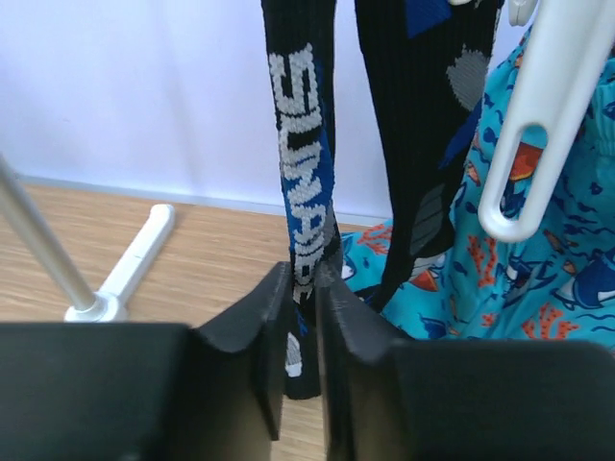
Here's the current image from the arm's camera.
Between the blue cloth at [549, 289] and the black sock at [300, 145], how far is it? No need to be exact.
24 centimetres

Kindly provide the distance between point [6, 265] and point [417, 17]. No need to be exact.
60 centimetres

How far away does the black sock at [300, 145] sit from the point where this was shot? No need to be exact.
10 centimetres

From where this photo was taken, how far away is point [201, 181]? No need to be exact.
59 centimetres

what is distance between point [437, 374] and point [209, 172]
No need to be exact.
57 centimetres

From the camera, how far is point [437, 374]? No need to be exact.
3 centimetres

